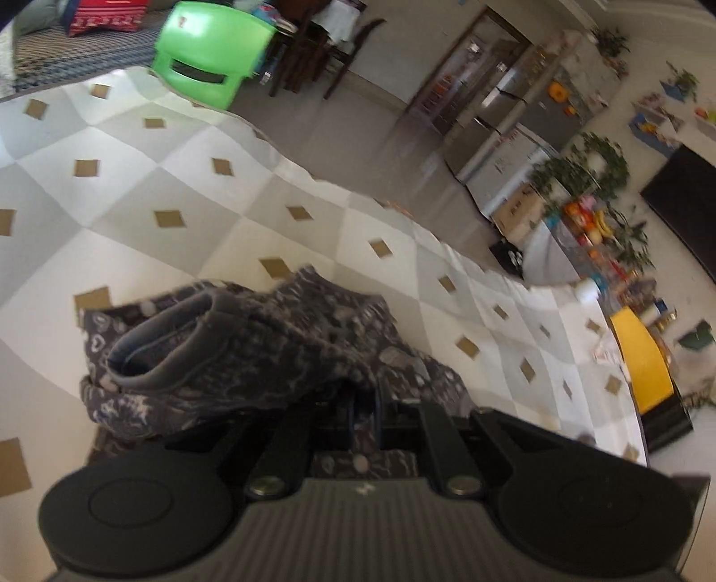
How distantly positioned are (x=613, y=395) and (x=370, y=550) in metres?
0.878

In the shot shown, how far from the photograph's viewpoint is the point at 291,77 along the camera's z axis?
1844 mm

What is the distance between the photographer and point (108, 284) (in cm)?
27.8

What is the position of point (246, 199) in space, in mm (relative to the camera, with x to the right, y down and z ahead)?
(-205, -189, 530)

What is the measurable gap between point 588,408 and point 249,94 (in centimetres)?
208.6

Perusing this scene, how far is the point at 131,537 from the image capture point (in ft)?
0.122

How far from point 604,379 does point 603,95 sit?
2.651m

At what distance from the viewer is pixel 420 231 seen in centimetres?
79.2

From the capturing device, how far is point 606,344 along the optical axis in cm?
71.4

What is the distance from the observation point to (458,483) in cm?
6.0

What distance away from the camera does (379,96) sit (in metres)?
3.522

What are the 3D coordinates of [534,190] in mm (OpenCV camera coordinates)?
(1068, -746, 1813)

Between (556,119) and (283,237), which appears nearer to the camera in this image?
(283,237)

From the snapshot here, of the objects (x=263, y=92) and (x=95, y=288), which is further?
(x=263, y=92)

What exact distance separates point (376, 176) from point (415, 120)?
2.556 metres

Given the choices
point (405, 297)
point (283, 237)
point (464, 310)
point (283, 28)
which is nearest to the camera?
point (283, 237)

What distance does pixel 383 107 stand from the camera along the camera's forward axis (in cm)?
314.6

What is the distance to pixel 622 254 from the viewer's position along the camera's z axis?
4.760 feet

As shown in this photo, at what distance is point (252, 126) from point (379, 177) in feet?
4.037

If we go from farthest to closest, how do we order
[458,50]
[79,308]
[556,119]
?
[458,50] > [556,119] > [79,308]

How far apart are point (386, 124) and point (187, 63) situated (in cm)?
245.0

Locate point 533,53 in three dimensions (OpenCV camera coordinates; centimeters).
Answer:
(149.1, -225.8, 201.8)

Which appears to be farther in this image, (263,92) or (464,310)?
(263,92)
